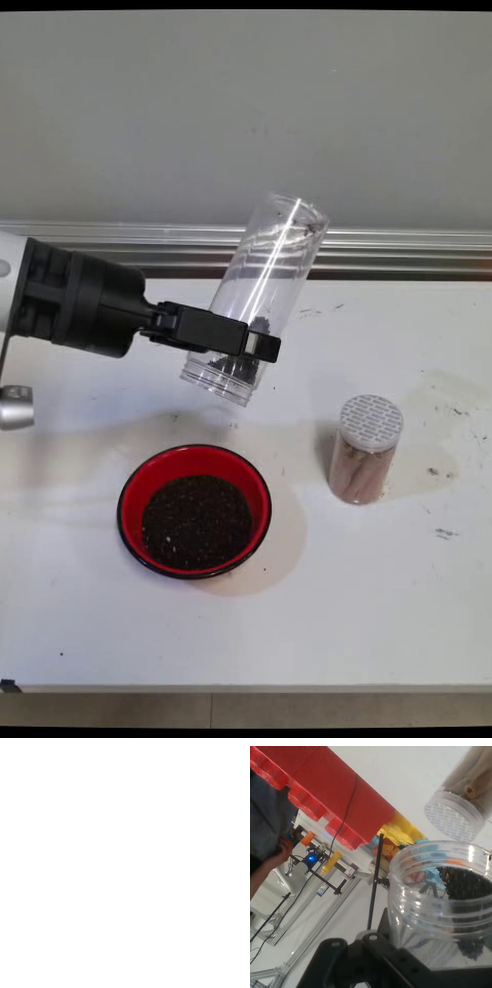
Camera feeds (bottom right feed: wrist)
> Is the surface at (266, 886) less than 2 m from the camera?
no
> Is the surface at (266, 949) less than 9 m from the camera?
yes
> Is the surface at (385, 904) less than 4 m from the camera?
yes
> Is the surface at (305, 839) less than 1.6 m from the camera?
no
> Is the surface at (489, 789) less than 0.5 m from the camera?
yes
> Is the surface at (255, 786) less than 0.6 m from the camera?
no
